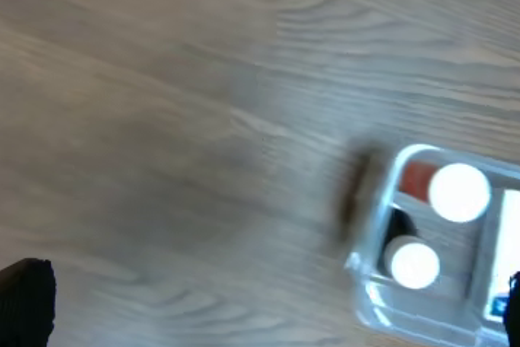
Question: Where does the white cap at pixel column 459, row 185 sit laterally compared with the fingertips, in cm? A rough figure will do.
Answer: right 11 centimetres

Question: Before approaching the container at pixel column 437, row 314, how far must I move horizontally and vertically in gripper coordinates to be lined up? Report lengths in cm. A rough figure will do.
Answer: right 14 centimetres, down 27 centimetres

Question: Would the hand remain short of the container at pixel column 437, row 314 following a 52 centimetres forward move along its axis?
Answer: no

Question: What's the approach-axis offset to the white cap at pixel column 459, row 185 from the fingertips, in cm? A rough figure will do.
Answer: 16 centimetres

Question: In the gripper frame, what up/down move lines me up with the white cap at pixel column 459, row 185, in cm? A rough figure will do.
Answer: down 9 centimetres

